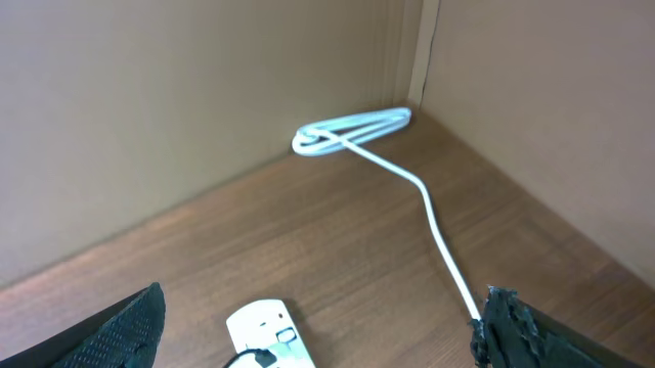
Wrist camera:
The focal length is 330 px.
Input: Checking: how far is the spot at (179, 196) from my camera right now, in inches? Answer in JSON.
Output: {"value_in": 19.7}
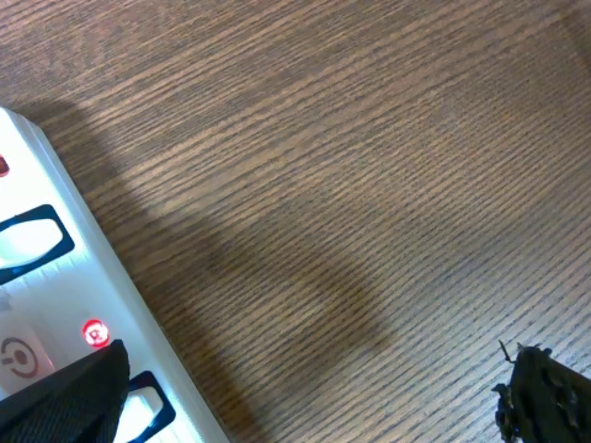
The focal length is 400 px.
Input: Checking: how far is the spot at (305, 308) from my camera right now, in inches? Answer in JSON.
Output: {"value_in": 5.2}
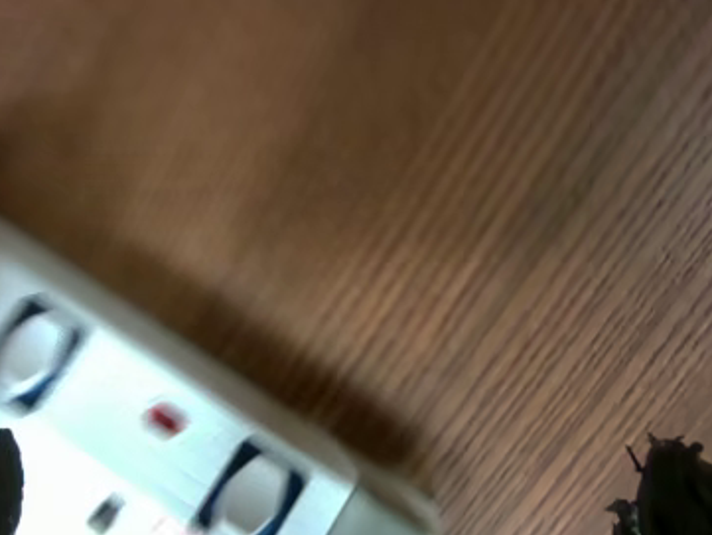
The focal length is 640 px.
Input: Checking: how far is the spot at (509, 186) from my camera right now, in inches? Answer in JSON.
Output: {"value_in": 5.4}
